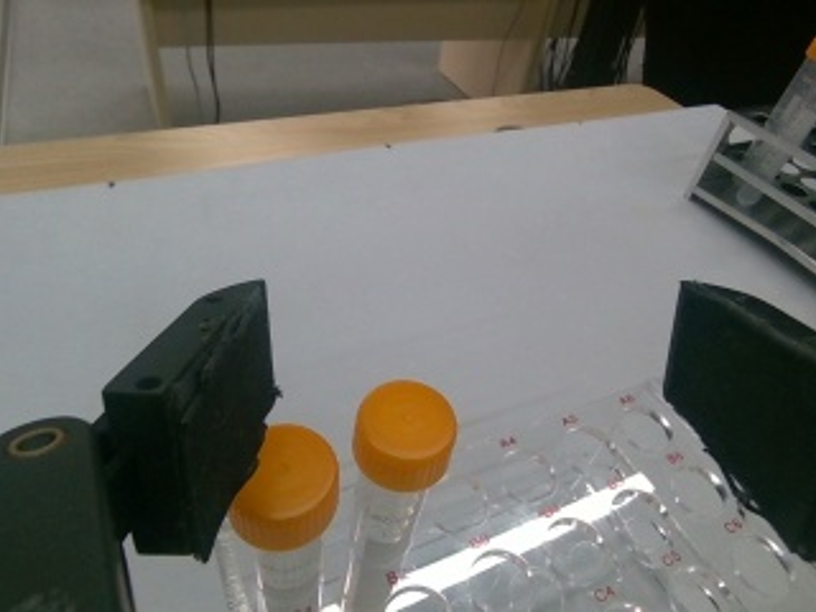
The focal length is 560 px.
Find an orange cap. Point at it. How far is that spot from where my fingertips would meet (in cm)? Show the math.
Where the fingertips would meet: at (461, 315), depth ≈ 11.2 cm
Orange cap: at (406, 424), depth ≈ 11.1 cm
Ahead = object depth − fingertip depth = 11.1 − 11.2 = -0.1 cm
Right of the fingertips ≈ -1.1 cm
Down from the fingertips ≈ 2.2 cm
Distance = √(ahead² + right² + down²) = √((-0.1)² + (-1.1)² + 2.2²) = 2.5 cm
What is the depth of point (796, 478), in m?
0.073
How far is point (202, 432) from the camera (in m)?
0.068
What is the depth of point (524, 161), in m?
0.451
